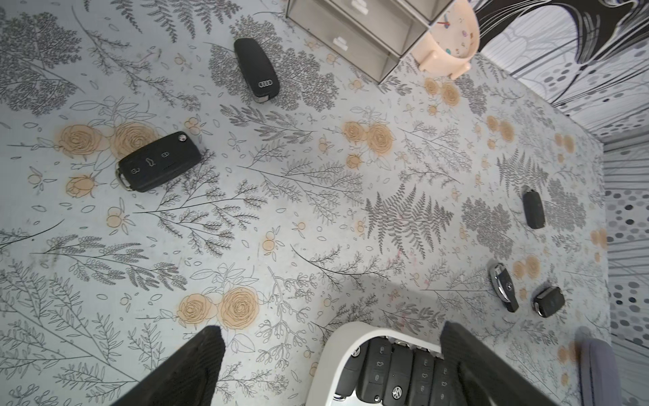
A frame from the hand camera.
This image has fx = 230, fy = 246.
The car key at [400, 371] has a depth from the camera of 11 inches.
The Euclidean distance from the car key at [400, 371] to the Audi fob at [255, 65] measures 15 inches.
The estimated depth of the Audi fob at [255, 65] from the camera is 10 inches.
